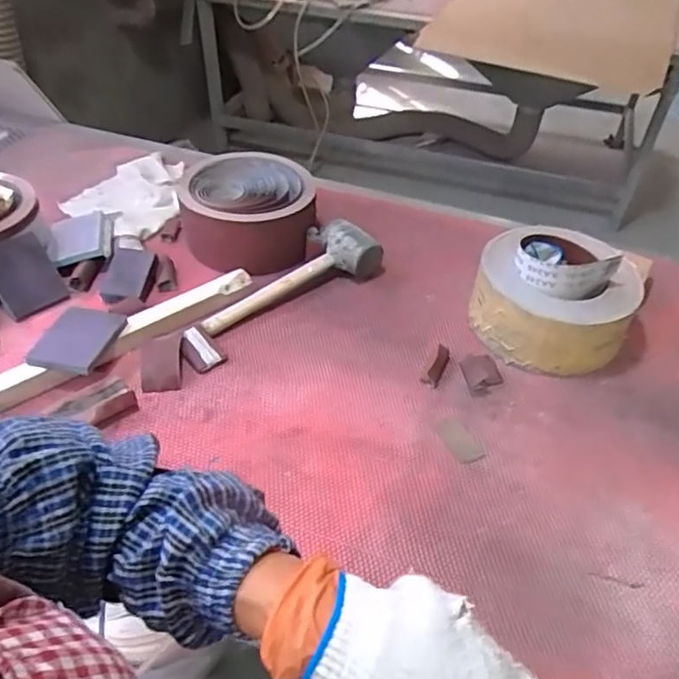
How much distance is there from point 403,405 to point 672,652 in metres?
0.436

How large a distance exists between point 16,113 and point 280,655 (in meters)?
1.562

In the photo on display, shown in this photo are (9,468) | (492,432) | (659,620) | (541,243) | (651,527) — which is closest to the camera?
(9,468)

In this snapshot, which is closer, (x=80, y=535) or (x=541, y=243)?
(x=80, y=535)

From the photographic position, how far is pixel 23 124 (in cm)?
146.5

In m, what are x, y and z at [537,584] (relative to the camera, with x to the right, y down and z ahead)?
(0.234, 0.289, 0.701)

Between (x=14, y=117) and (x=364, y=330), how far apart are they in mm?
1088

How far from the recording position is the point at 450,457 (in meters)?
0.826

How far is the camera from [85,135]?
4.896 ft

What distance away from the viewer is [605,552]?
725 mm

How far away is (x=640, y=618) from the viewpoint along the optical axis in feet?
2.195

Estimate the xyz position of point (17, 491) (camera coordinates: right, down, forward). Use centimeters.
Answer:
(-17.2, 8.1, 32.4)

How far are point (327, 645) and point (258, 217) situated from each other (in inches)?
32.73

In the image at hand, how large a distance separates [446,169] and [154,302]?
2120mm

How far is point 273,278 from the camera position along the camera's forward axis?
110.8 cm

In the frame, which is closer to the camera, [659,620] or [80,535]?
[80,535]

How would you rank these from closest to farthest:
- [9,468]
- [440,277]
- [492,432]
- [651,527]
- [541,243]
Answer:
[9,468]
[651,527]
[492,432]
[541,243]
[440,277]

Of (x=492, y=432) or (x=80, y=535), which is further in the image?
(x=492, y=432)

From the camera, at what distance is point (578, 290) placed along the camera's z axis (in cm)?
90.9

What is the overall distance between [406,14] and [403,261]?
5.458ft

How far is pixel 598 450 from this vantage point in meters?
0.832

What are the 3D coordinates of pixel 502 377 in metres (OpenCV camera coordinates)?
(0.260, 0.061, 0.946)

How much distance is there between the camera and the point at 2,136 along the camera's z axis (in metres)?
1.462
